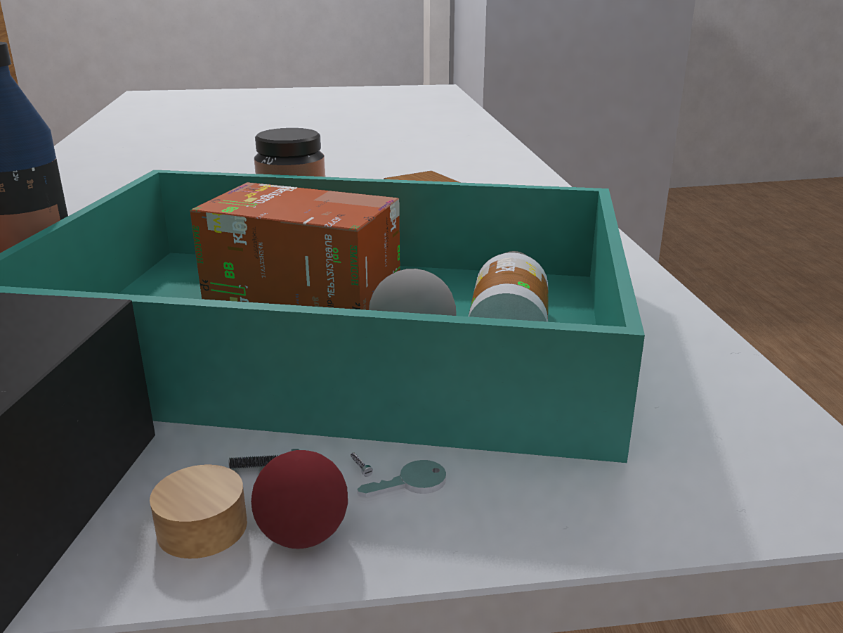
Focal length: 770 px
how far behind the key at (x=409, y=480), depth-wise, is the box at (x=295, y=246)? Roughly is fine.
0.15 meters
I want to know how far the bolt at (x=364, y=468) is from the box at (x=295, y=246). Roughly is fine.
0.20 meters
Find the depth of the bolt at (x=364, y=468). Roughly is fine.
0.39 meters
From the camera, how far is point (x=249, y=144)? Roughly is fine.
1.08 meters
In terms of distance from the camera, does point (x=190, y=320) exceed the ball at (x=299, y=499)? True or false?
true
